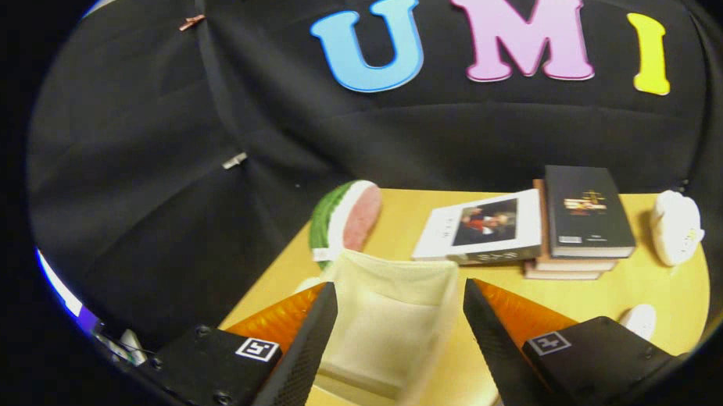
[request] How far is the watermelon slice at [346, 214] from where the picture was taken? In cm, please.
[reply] 60.9
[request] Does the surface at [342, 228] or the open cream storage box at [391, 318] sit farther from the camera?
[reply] surface at [342, 228]
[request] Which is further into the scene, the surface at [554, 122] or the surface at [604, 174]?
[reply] surface at [554, 122]
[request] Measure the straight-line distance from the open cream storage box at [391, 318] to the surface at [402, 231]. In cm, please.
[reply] 27.8
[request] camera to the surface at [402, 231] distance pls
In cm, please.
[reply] 66.5
